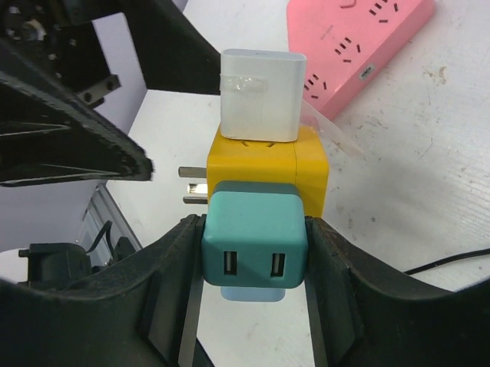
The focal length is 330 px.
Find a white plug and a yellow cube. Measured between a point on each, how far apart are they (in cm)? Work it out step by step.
White plug: at (262, 74), depth ≈ 16.0 cm
Yellow cube: at (291, 163), depth ≈ 15.9 cm
Offset across the image ≈ 4.5 cm
Depth offset = 16.0 − 15.9 = 0.1 cm
Distance = √(offset across the image² + depth offset²) = √(4.5² + 0.1²) = 4.5 cm
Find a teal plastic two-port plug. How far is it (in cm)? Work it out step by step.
Pixel: (255, 242)
Edge pixels: (204, 233), (307, 237)
Span in pixels = √((307 − 204)² + (237 − 233)²) = 103 px
True span ≈ 3.8 cm
Depth = focal length × true span / span in pixels = 330 × 3.8 / 103 = 12.2 cm
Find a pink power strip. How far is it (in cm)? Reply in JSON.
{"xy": [350, 32], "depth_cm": 29.4}
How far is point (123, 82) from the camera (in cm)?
63.8
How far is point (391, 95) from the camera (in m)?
0.291
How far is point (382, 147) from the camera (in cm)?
28.5
